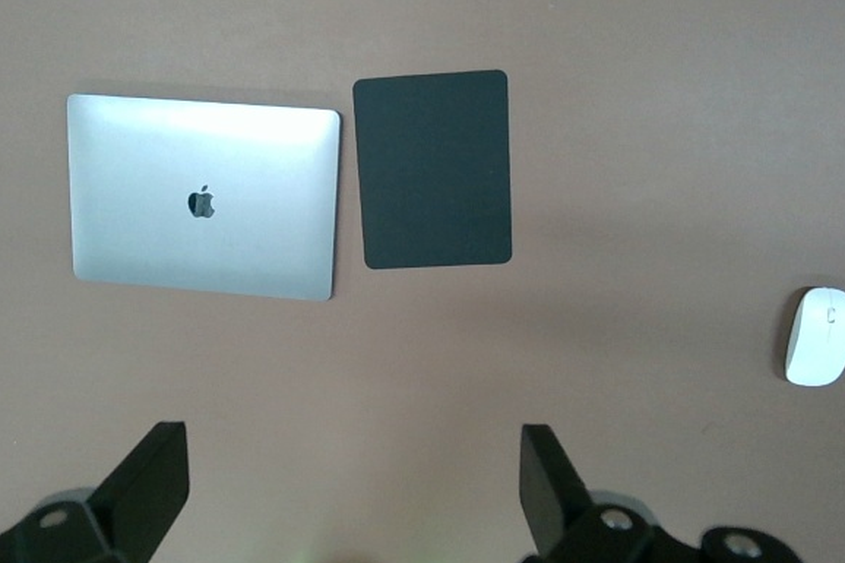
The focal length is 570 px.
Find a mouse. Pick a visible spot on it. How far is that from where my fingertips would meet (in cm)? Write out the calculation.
Where the fingertips would meet: at (353, 453), depth ≈ 16.4 cm
Mouse: at (817, 337), depth ≈ 60.1 cm
Ahead = object depth − fingertip depth = 60.1 − 16.4 = 43.7 cm
Right of the fingertips ≈ 46.9 cm
Down from the fingertips ≈ 4.3 cm
Total distance = √(ahead² + right² + down²) = √(43.7² + 46.9² + 4.3²) = 64.2 cm
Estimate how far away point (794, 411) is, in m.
0.64
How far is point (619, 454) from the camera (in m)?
0.66
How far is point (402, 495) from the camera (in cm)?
68.6
